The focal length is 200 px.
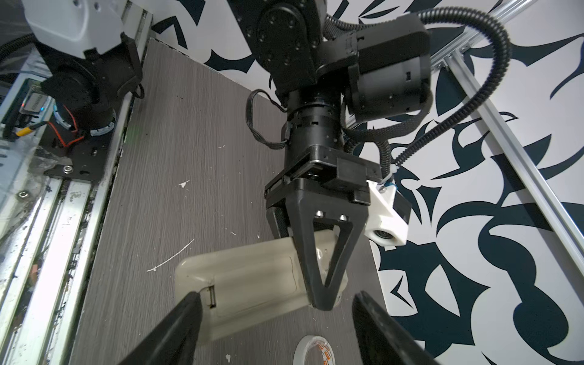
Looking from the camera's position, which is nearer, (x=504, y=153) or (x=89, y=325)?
(x=89, y=325)

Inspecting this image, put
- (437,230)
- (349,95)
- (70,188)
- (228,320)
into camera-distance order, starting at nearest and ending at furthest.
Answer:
(228,320) < (349,95) < (70,188) < (437,230)

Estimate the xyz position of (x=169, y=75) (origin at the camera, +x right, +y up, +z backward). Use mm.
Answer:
(-243, 227, -454)

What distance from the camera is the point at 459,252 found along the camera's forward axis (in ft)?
1.791

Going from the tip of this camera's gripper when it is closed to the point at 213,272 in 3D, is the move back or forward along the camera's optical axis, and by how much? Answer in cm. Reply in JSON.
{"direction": "forward", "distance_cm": 3.4}

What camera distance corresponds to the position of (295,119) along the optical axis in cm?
19.4

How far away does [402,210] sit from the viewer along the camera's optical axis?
0.680 feet

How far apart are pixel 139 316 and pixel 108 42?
1.061 ft

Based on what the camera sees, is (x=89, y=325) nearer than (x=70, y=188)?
Yes

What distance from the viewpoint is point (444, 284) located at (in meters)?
0.557

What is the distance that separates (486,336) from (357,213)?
24.49 inches

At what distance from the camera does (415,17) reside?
0.493ft

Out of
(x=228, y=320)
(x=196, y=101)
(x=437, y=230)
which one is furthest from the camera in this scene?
(x=437, y=230)

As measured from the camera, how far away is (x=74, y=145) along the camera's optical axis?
296 millimetres

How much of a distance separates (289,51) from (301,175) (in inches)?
3.45

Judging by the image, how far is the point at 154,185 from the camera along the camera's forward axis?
0.352 metres

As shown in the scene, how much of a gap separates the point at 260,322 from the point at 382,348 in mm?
88

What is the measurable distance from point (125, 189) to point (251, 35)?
0.303 m

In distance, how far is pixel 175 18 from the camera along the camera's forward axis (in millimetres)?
504

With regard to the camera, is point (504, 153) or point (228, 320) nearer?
point (228, 320)

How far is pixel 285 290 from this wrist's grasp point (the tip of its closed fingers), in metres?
0.052

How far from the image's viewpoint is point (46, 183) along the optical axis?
271mm

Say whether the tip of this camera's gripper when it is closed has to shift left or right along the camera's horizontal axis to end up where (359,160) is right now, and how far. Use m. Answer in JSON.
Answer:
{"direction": "right", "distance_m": 0.060}

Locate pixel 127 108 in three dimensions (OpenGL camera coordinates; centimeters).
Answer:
(-27.5, 13.0, -37.2)

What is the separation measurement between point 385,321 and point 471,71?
793 millimetres

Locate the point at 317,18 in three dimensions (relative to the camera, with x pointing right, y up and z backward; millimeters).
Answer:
(26, 106, -139)

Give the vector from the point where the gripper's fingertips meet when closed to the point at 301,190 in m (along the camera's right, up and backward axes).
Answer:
(0.017, 0.047, -0.053)
